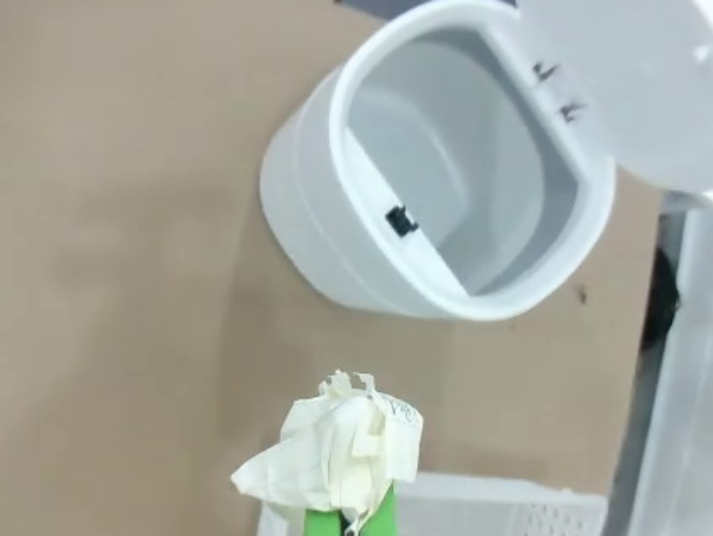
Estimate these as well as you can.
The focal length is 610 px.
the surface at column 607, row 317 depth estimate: 44 cm
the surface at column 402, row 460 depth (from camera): 12 cm
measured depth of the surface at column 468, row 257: 38 cm
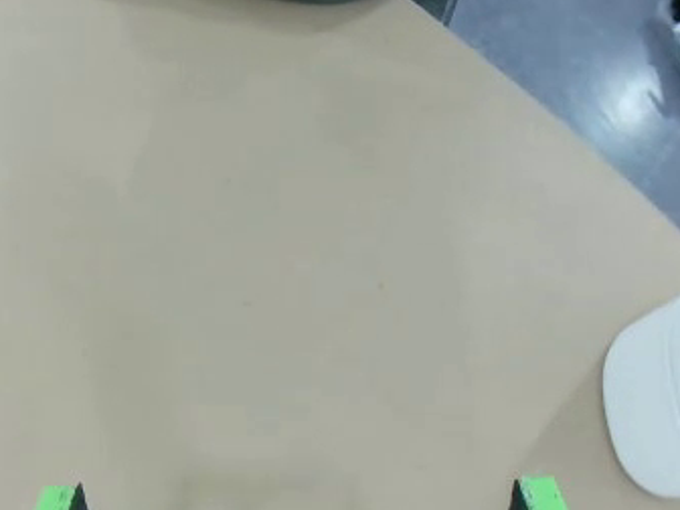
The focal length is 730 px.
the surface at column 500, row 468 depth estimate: 46 cm
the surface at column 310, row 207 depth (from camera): 50 cm
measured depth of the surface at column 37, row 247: 47 cm
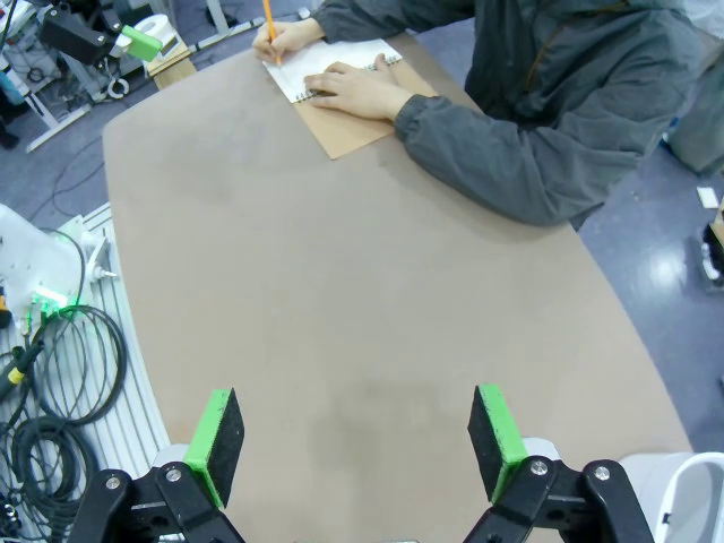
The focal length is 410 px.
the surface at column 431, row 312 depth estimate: 48 cm
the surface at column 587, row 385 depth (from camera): 44 cm
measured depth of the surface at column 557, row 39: 44 cm
